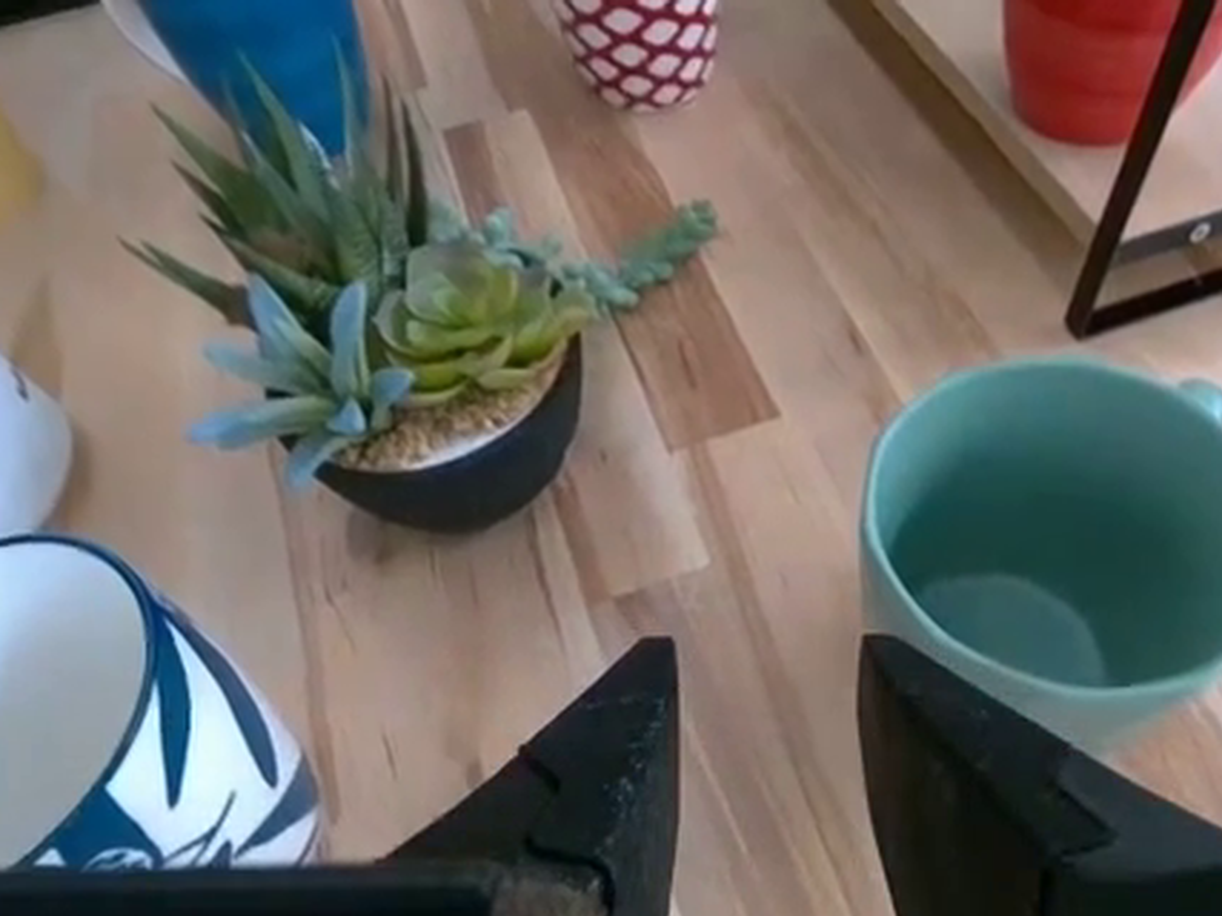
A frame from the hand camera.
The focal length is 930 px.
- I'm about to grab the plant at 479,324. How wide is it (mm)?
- I'd put it at 62 mm.
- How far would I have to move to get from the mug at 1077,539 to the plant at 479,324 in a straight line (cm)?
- Looks like 18.3 cm.
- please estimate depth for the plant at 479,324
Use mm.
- The camera is 274 mm from the plant at 479,324.
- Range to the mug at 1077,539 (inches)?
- I'd estimate 10.3 in.
